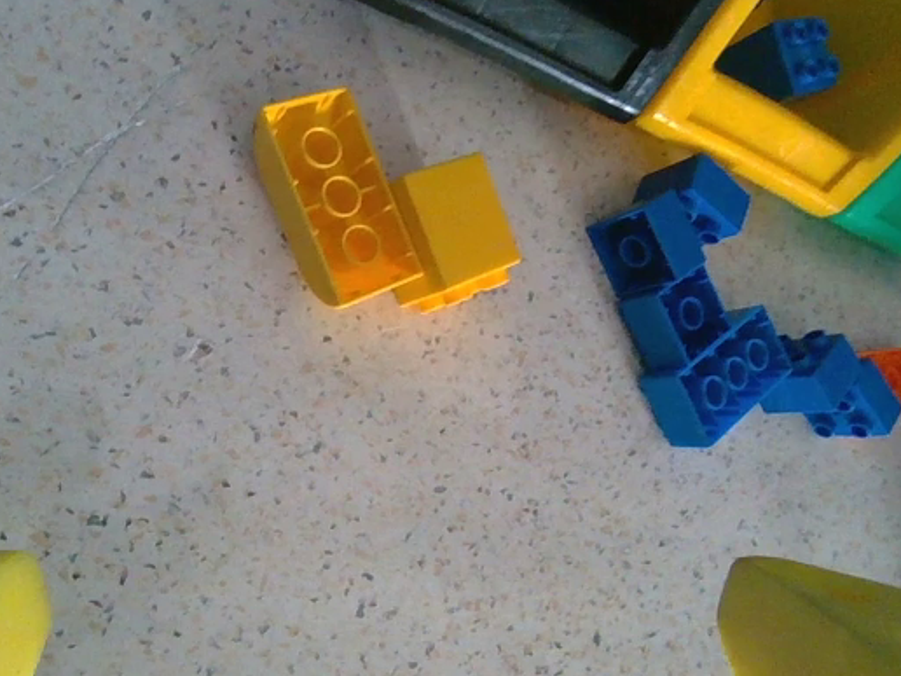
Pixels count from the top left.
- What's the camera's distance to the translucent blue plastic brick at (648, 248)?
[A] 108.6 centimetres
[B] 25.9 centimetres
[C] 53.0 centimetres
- B
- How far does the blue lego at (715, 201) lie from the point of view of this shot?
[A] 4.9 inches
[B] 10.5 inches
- B
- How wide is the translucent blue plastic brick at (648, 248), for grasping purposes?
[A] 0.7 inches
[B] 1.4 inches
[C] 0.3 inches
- B
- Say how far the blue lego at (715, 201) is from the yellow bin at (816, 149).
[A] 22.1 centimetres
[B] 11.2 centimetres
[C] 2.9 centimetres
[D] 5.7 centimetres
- D
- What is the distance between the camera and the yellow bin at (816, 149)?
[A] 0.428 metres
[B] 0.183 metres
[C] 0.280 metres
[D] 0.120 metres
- C
